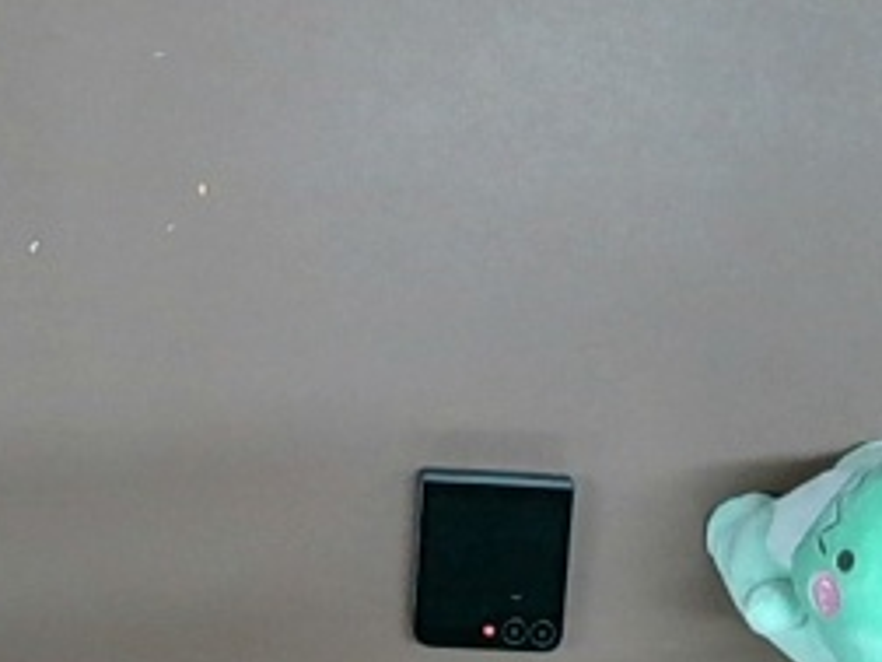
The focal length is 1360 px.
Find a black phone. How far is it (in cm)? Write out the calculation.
Position in the image: (488, 527)
Edges: (490, 645), (496, 474)
Apparent size = sqrt((496 - 490)^2 + (645 - 474)^2) = 171 px
Real size ≈ 8.2 cm
Distance from the camera = focal length * real size / apparent size = 1360 * 8.2 / 171 = 65.2 cm
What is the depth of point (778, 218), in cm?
62.3
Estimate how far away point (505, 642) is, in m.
0.640
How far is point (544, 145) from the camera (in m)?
0.618
